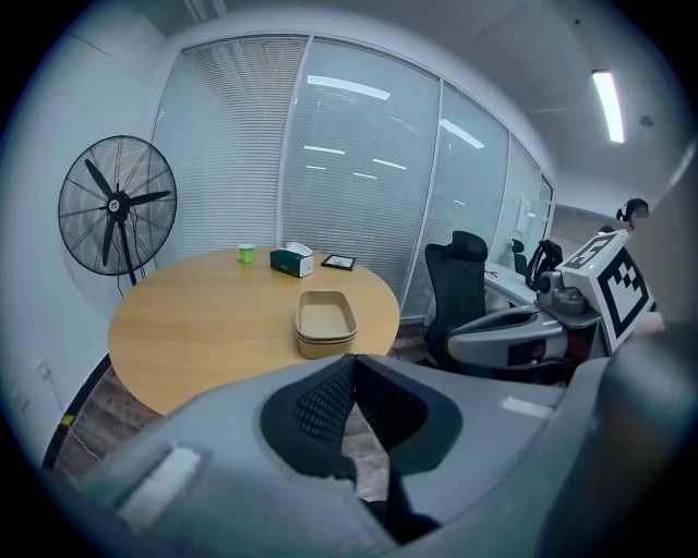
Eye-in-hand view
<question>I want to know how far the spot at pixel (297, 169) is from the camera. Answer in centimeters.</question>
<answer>approximately 91.8 centimeters</answer>
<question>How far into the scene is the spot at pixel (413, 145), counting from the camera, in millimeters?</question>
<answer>approximately 989 millimeters</answer>
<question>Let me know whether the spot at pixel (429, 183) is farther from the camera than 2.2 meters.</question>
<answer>no</answer>
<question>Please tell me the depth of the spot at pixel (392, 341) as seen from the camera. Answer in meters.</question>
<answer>approximately 0.358 meters</answer>
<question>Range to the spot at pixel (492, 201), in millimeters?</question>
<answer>approximately 1316 millimeters</answer>
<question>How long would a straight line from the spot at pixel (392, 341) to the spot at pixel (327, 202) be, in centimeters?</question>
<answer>approximately 97.6 centimeters</answer>
